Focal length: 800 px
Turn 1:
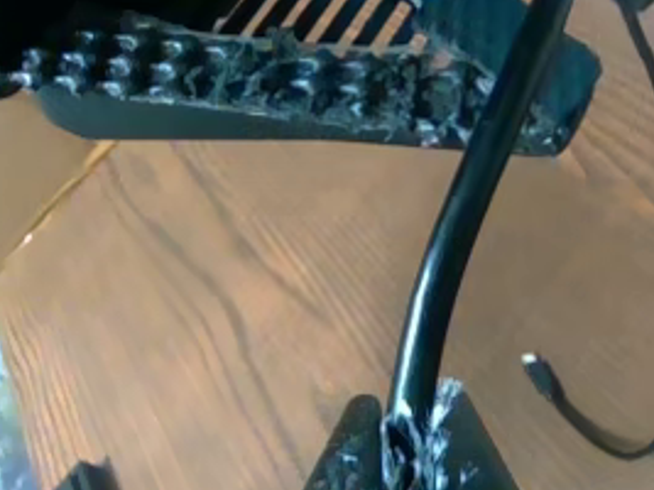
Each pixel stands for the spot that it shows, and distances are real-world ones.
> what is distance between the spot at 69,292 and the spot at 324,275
317 millimetres
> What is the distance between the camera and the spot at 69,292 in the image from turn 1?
789 millimetres
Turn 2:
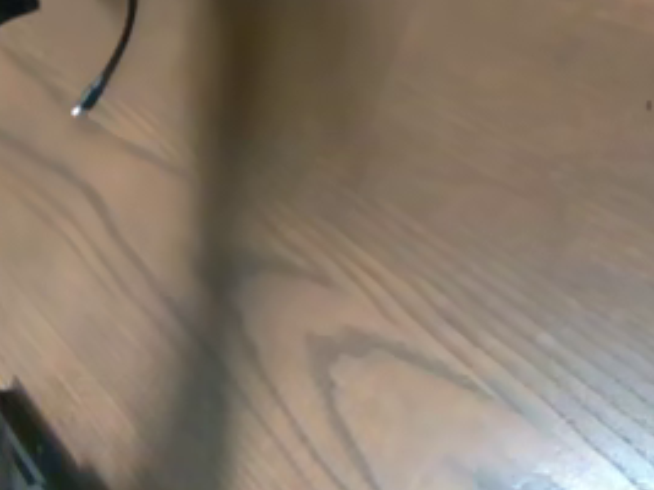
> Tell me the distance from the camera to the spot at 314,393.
413 millimetres
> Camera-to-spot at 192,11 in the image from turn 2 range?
533 millimetres
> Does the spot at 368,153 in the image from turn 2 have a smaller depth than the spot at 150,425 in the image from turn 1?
yes
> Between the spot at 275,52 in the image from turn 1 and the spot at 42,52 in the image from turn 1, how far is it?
33 millimetres
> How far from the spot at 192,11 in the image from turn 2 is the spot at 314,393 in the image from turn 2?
275 millimetres
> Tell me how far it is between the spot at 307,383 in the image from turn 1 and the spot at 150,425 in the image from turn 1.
149 millimetres
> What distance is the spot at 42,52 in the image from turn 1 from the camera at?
115 millimetres
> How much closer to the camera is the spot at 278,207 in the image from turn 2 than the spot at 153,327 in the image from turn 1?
232 millimetres
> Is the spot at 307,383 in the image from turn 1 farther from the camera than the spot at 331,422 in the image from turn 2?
yes
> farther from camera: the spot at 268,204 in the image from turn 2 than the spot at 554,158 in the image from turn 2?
yes
